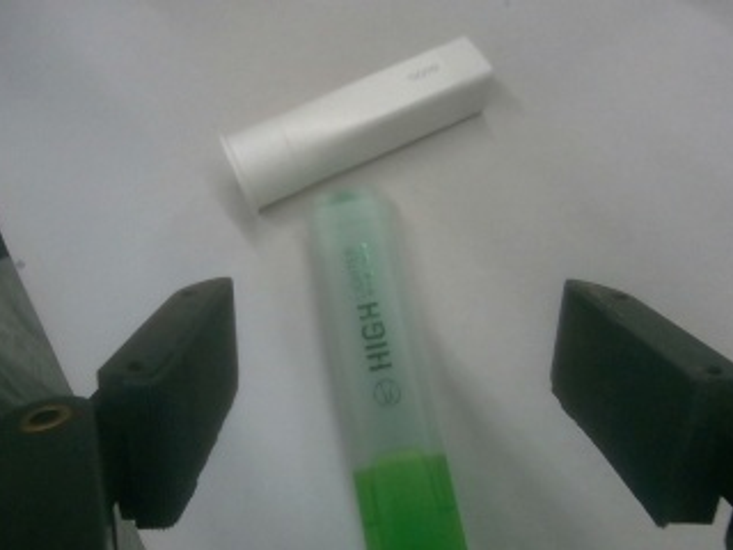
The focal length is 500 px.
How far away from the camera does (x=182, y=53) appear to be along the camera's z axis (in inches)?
7.80

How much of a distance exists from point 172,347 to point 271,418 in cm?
7.7

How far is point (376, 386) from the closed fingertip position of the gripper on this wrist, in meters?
0.028

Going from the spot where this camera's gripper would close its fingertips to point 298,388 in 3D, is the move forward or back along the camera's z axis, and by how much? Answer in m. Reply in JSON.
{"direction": "forward", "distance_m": 0.033}

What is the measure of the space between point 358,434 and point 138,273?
9.1cm

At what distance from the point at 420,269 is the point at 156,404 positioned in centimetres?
10.4

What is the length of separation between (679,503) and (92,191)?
0.188m

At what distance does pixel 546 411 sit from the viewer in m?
0.139

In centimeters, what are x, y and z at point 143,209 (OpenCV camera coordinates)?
(-7.8, -2.3, 17.1)

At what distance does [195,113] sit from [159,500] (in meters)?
0.154

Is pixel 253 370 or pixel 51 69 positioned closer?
pixel 253 370

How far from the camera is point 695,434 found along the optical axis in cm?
6.8

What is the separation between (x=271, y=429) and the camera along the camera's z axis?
0.142m

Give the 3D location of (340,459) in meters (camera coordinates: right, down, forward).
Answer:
(-0.007, 0.051, 0.137)

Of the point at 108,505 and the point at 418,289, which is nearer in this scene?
the point at 108,505

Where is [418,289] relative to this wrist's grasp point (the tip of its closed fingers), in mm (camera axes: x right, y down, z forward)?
(11, -2, 42)

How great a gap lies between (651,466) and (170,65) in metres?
0.205

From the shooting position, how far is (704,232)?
15.6cm

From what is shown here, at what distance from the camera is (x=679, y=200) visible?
16.0cm

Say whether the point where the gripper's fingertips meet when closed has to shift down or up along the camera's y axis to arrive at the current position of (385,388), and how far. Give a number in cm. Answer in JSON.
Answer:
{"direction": "down", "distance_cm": 2.3}

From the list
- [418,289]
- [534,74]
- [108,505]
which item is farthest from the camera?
[534,74]

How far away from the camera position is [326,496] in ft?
0.440

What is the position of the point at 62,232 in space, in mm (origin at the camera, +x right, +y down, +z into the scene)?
(-107, -15, 170)

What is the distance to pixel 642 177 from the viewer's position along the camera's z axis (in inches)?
6.46

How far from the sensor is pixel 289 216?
16.6 cm

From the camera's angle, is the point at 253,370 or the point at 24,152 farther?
the point at 24,152

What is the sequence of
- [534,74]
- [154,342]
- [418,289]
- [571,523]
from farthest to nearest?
[534,74], [418,289], [571,523], [154,342]
